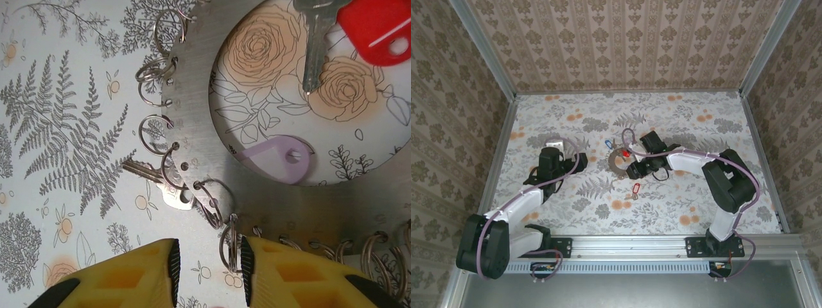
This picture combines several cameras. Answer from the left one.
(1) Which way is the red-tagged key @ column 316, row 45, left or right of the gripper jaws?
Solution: right
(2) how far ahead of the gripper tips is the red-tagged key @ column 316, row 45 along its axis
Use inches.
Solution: 1.8
